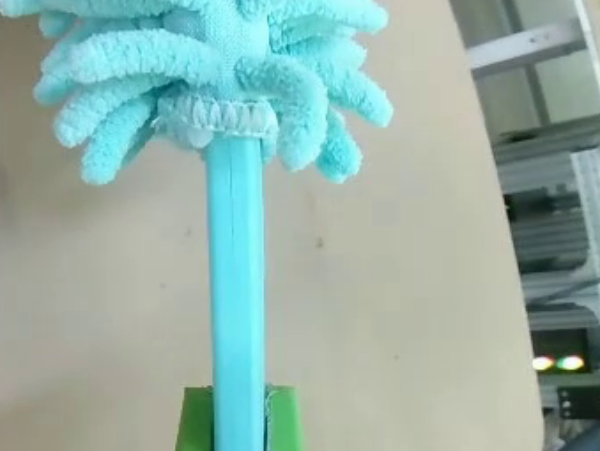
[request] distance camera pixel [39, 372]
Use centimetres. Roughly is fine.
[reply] 20 centimetres.
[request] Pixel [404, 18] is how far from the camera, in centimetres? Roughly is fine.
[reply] 40 centimetres.
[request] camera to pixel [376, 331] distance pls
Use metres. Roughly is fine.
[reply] 0.33 metres.
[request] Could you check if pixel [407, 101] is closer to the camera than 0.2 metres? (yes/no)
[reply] No.
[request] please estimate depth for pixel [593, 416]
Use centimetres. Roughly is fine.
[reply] 124 centimetres.
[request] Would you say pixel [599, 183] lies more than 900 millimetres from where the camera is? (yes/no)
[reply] Yes.
